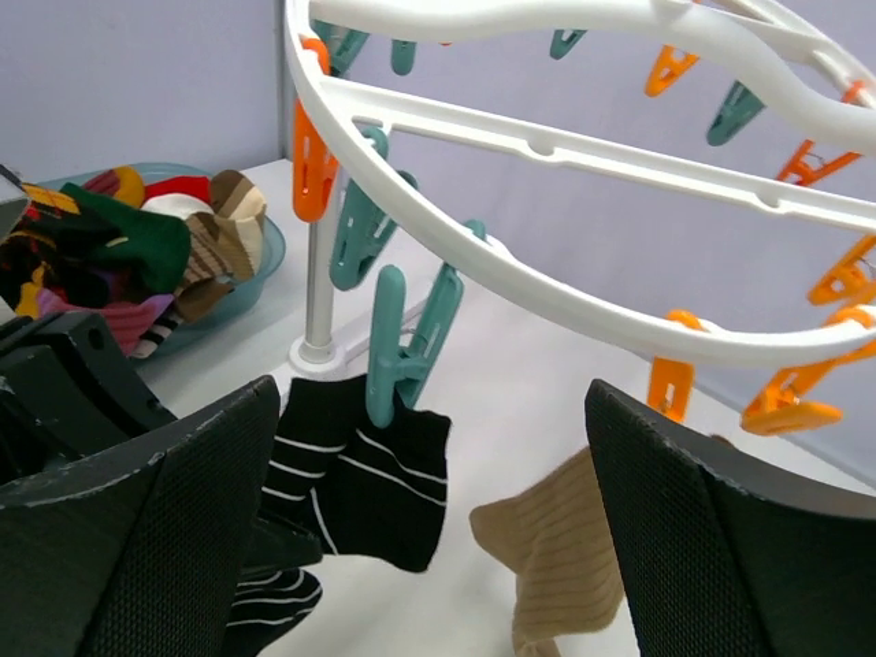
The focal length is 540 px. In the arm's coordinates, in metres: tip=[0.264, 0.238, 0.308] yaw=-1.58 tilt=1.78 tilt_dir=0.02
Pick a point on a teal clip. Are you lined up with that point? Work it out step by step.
Teal clip: pixel (400, 370)
Going straight down, the gripper lands at: (402, 533)
Gap right in the image: about -0.008 m
Gap up in the image: about 0.026 m
Image right, in the arm's axes = (cos(yaw), sin(yaw)) = (cos(-1.58), sin(-1.58)) = (-0.009, -1.000)
Image up, in the arm's axes = (-sin(yaw), cos(yaw)) = (1.000, -0.009)
Move = gap right * image right + gap up * image up = -0.008 * (-0.009, -1.000) + 0.026 * (1.000, -0.009) = (0.026, 0.008) m
Target = tip + move = (0.264, 0.238) + (0.026, 0.008) = (0.290, 0.246) m
Length of the move = sqrt(0.026^2 + 0.008^2) = 0.027 m
Lined up (within 0.02 m)? 0.027 >= 0.02, so no
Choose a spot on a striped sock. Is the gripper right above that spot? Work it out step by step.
Striped sock: pixel (275, 602)
Going straight down, the gripper lands at: (402, 533)
Gap right in the image: about -0.049 m
Gap up in the image: about 0.002 m
Image right, in the arm's axes = (cos(yaw), sin(yaw)) = (cos(-1.58), sin(-1.58)) = (-0.009, -1.000)
Image up, in the arm's axes = (-sin(yaw), cos(yaw)) = (1.000, -0.009)
Move = gap right * image right + gap up * image up = -0.049 * (-0.009, -1.000) + 0.002 * (1.000, -0.009) = (0.002, 0.049) m
Target = tip + move = (0.264, 0.238) + (0.002, 0.049) = (0.266, 0.287) m
Length of the move = sqrt(0.002^2 + 0.049^2) = 0.049 m
Lined up (within 0.02 m)? 0.049 >= 0.02, so no
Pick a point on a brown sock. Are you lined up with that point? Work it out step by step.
Brown sock: pixel (549, 533)
Going straight down, the gripper lands at: (402, 533)
Gap right in the image: about 0.071 m
Gap up in the image: about 0.033 m
Image right, in the arm's axes = (cos(yaw), sin(yaw)) = (cos(-1.58), sin(-1.58)) = (-0.009, -1.000)
Image up, in the arm's axes = (-sin(yaw), cos(yaw)) = (1.000, -0.009)
Move = gap right * image right + gap up * image up = 0.071 * (-0.009, -1.000) + 0.033 * (1.000, -0.009) = (0.032, -0.071) m
Target = tip + move = (0.264, 0.238) + (0.032, -0.071) = (0.296, 0.167) m
Length of the move = sqrt(0.032^2 + (-0.071)^2) = 0.078 m
Lined up (within 0.02 m)? 0.078 >= 0.02, so no
